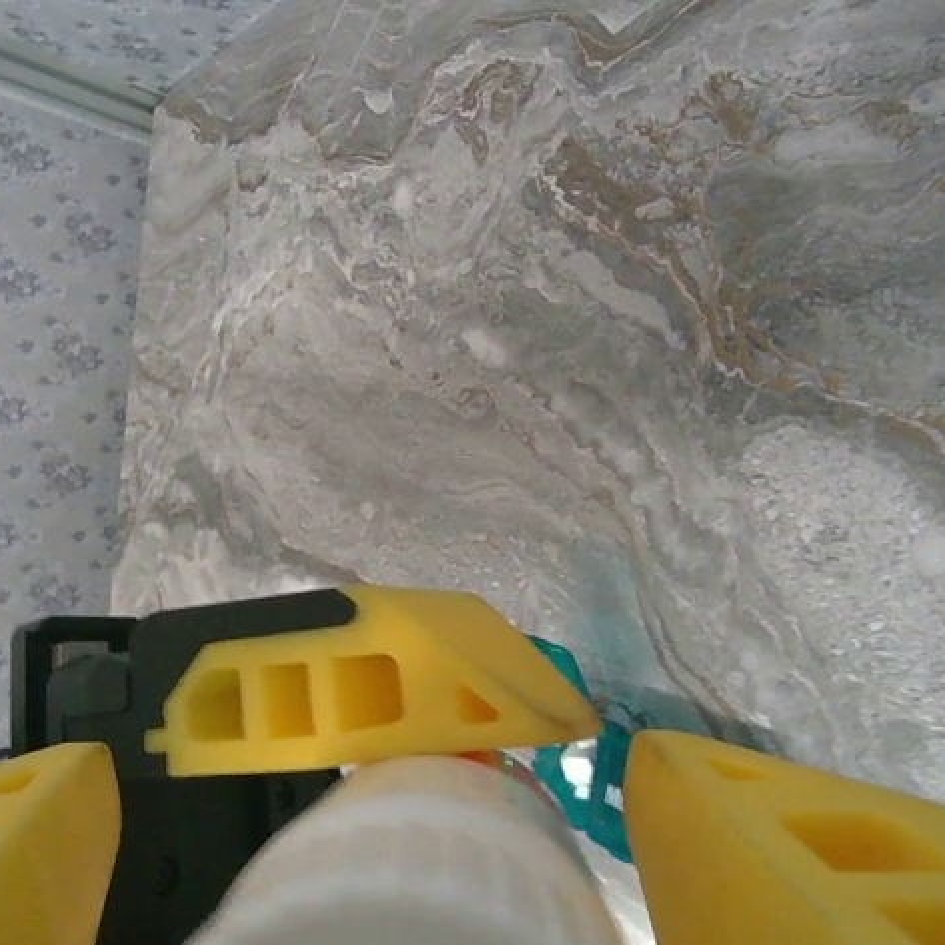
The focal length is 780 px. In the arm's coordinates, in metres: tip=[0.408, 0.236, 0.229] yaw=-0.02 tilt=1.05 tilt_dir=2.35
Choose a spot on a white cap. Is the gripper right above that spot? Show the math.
White cap: at (400, 862)
Where the gripper would land: (432, 766)
Error right in the image: about 0.029 m, ignoring height (the point only appears left of the landing spot because of the viewpoint)
Error up in the image: about -0.001 m
Image right, in the arm's axes = (cos(yaw), sin(yaw)) = (cos(-0.02), sin(-0.02)) = (1.000, -0.020)
Image up, in the arm's axes = (-sin(yaw), cos(yaw)) = (0.020, 1.000)
Move = error right * image right + error up * image up = 0.029 * (1.000, -0.020) + (-0.001) * (0.020, 1.000) = (0.029, -0.002) m
Goal = tip + move = (0.408, 0.236) + (0.029, -0.002) = (0.437, 0.234) m
Length of the move = sqrt(0.029^2 + (-0.002)^2) = 0.029 m
Lined up (within 0.02 m)? 0.029 >= 0.02, so no
